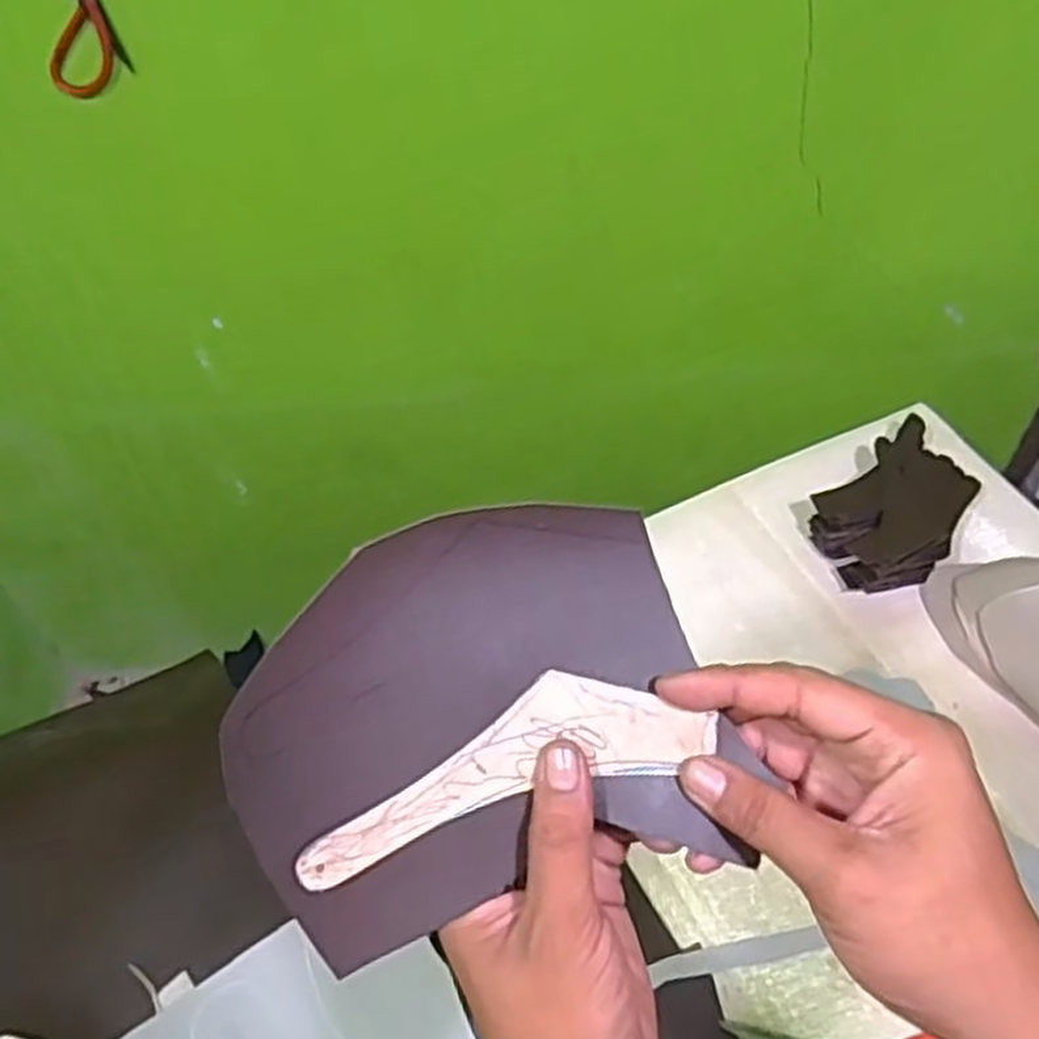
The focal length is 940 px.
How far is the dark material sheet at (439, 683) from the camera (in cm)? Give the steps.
Endpoints: (225, 790), (695, 665)
Actual size ~ 17.2 cm
Size in pixels = sqrt((695 - 225)**2 + (790 - 665)**2) = 486 px
Distance = focal length * actual size / size in pixels = 940 * 17.2 / 486 = 33.3 cm
